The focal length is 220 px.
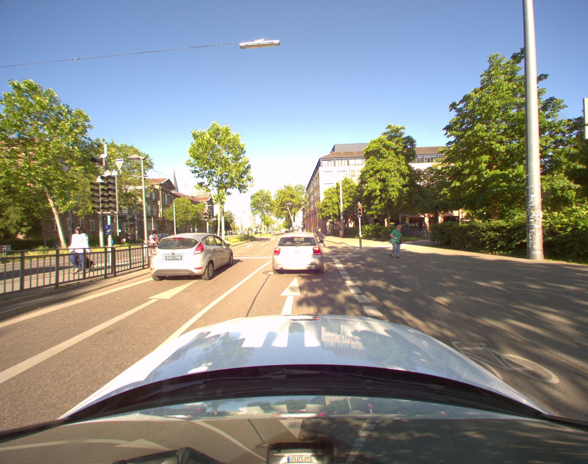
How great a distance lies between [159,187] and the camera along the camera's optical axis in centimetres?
6731

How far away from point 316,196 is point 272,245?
46028mm

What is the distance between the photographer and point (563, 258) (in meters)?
7.84

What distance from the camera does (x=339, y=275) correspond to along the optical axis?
7140 mm

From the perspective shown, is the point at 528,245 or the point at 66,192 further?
the point at 66,192

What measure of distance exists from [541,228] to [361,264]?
7048mm

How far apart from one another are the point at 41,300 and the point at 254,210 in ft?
191

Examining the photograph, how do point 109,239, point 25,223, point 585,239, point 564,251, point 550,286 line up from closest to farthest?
point 550,286, point 585,239, point 564,251, point 109,239, point 25,223

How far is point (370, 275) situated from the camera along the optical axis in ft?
23.0

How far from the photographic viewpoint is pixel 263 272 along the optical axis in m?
7.92

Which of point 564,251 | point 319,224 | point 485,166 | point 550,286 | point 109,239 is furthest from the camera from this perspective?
point 319,224

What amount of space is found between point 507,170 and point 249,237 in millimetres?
32879

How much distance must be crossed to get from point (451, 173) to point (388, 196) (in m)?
8.89

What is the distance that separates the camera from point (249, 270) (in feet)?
26.8

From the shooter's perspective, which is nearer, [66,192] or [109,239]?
[109,239]

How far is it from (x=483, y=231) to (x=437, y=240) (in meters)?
3.00

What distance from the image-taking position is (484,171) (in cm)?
1085

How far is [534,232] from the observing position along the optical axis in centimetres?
827

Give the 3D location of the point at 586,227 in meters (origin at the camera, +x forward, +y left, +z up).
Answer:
(7.69, -10.08, 0.12)

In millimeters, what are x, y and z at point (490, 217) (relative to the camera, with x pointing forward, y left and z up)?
(12081, -10558, 701)

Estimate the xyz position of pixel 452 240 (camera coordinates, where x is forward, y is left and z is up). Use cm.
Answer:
(1339, -938, -61)

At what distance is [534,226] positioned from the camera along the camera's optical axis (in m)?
8.25

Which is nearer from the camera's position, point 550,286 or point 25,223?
point 550,286
